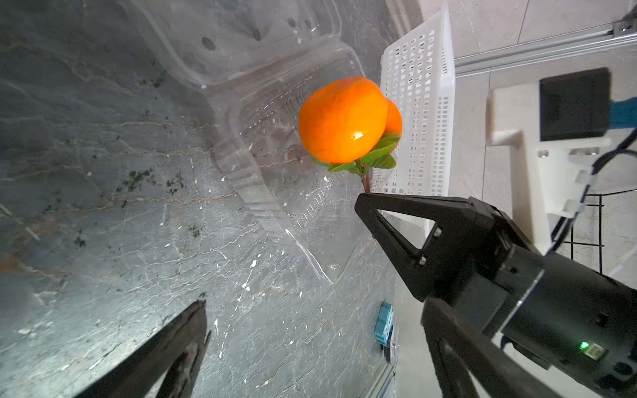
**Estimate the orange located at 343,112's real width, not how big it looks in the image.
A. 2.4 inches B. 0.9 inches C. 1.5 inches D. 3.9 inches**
A

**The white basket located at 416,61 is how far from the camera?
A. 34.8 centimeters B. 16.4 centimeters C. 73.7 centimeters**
A

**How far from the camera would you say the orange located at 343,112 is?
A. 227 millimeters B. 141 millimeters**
B

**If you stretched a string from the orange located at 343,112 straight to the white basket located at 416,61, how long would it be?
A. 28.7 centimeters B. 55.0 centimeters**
A

